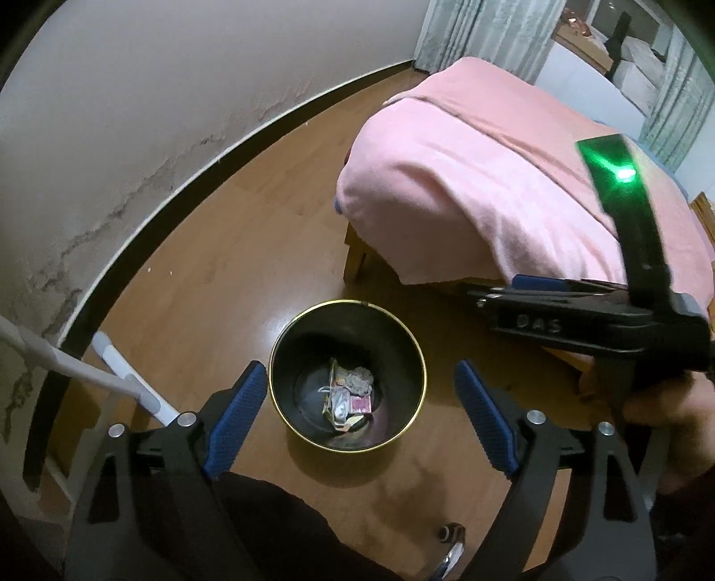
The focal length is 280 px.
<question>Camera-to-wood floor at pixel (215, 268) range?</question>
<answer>approximately 70.4 cm</answer>
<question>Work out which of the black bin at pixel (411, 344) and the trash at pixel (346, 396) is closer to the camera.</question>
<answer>the black bin</answer>
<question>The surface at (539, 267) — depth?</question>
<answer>approximately 33.3 cm</answer>
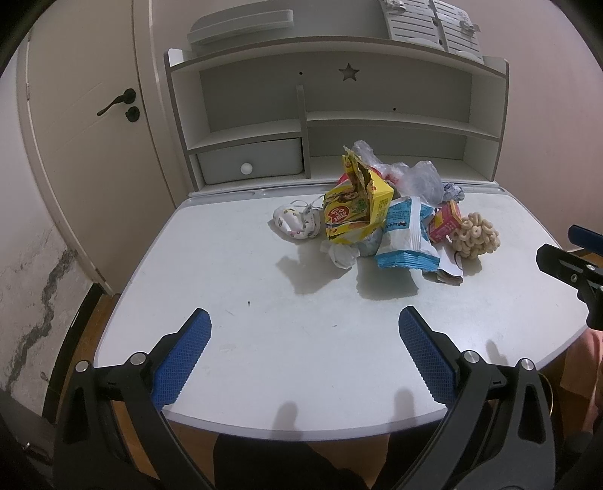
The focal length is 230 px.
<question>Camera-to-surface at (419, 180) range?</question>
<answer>approximately 31.1 cm</answer>
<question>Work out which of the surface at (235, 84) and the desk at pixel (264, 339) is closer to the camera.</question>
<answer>the desk at pixel (264, 339)</answer>
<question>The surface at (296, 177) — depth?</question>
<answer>approximately 47.8 cm</answer>
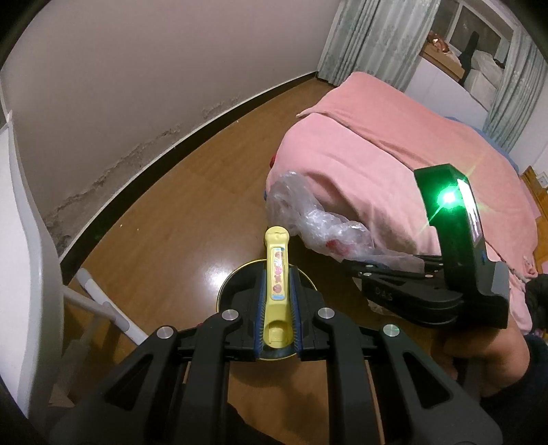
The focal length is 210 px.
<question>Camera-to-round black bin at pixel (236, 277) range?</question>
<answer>approximately 49.8 cm</answer>
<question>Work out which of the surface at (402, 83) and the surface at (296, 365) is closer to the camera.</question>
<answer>the surface at (296, 365)</answer>
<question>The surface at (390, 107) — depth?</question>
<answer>approximately 94.0 cm</answer>
